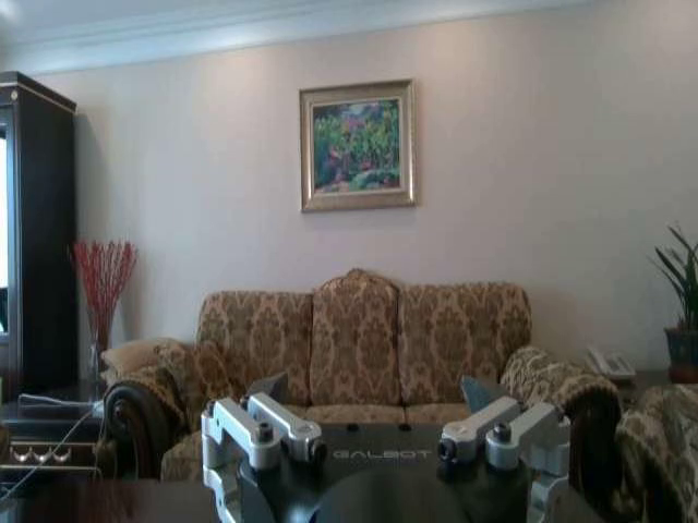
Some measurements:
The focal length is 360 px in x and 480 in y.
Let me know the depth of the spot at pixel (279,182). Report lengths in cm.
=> 252.7 cm or so.
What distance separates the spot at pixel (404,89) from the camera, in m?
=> The camera is 2.411 m from the spot at pixel (404,89).
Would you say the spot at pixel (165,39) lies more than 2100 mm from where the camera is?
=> yes
